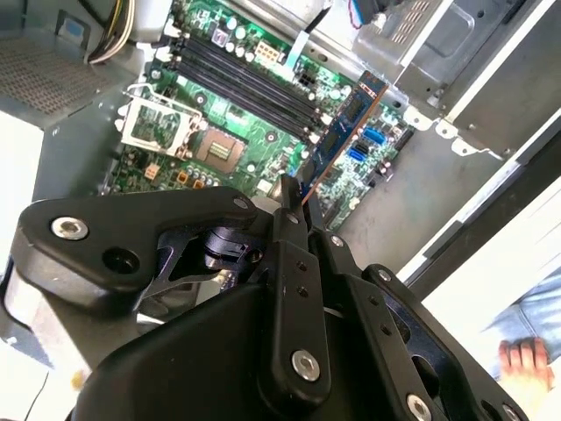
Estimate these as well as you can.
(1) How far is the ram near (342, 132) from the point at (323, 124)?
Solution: 18.8 cm
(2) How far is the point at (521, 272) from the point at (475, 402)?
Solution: 48.9 cm
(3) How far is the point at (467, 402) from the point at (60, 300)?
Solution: 9.0 cm
